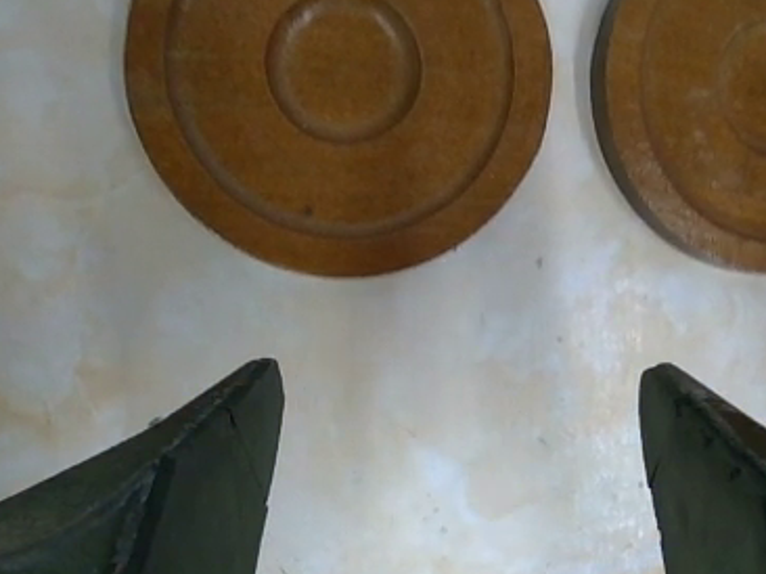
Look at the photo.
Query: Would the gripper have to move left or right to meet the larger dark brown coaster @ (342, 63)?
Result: Left for the larger dark brown coaster @ (342, 63).
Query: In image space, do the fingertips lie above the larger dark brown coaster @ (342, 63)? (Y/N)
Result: N.
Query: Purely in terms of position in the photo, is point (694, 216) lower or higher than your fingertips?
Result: Point (694, 216) is higher in the photo.
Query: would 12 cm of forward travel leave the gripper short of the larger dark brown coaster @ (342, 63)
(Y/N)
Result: N
